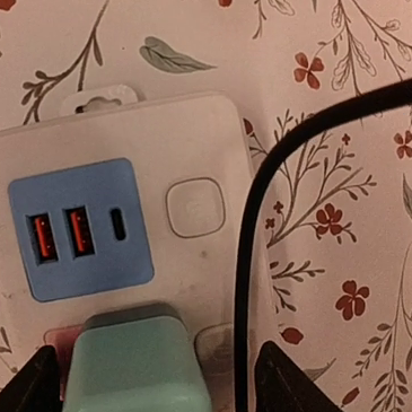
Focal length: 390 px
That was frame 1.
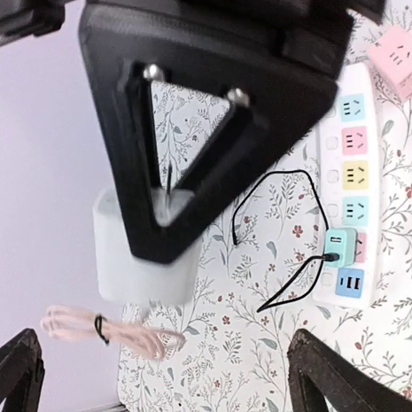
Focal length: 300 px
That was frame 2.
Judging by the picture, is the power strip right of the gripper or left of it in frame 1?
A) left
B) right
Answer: A
